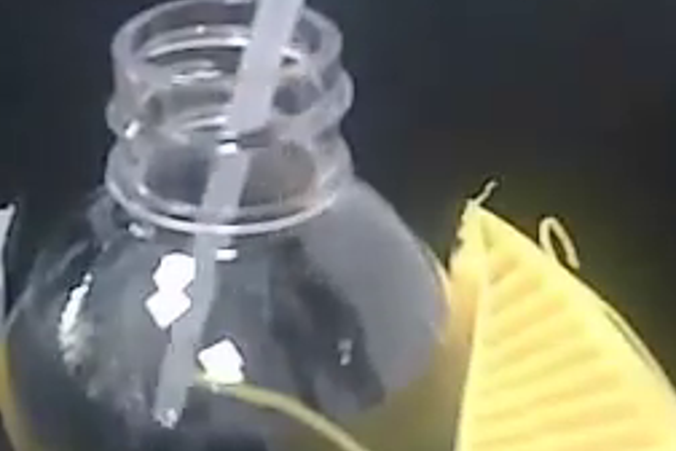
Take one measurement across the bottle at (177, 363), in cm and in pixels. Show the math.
Real span ~ 4.2 cm
Opposite edges: (9, 363), (462, 363)
Apparent span = 462 - 9 = 453 px
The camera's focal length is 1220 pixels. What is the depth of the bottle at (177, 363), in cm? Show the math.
Depth = focal length * real span / apparent span = 1220 * 4.2 / 453 = 11.3 cm
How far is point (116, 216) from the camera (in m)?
0.109
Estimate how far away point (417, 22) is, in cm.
44.4
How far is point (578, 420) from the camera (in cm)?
9.6
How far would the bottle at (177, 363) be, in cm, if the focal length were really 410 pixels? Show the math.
Depth = focal length * real span / apparent span = 410 * 4.2 / 453 = 3.8 cm
